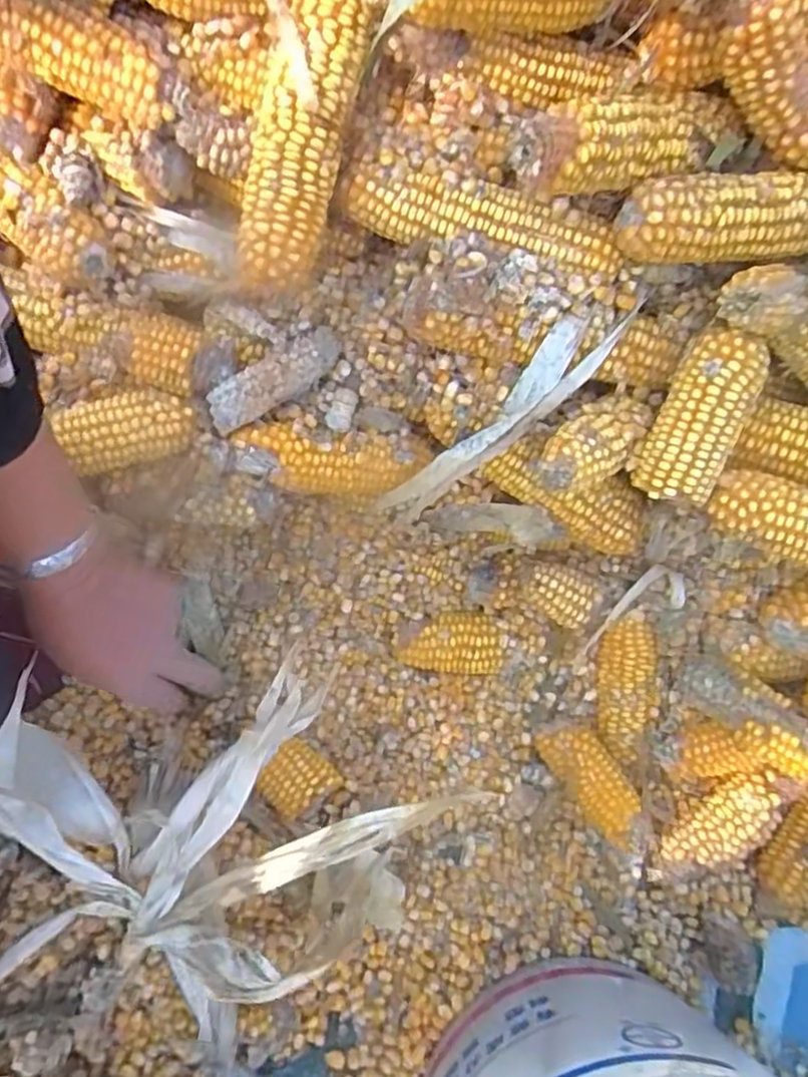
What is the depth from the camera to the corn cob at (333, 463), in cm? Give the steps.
Opposite edges: (231, 440), (421, 468)
True size across the line of sight ≈ 13.3 cm
Size in pixels = √((421 − 231)² + (468 − 440)²) = 192 px
Focal length ≈ 710 px
Distance = focal length × true size / size in pixels = 710 × 13.3 / 192 = 49.2 cm
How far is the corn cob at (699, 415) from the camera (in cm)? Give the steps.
Opposite edges: (743, 331), (659, 499)
True size across the line of sight ≈ 11.6 cm
Size in pixels = √((743 − 659)² + (499 − 331)²) = 188 px
Distance = focal length × true size / size in pixels = 710 × 11.6 / 188 = 43.8 cm
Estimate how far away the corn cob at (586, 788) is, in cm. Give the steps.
Opposite edges: (541, 732), (625, 845)
True size across the line of sight ≈ 10.2 cm
Size in pixels = √((625 − 541)² + (845 − 732)²) = 141 px
Distance = focal length × true size / size in pixels = 710 × 10.2 / 141 = 51.4 cm
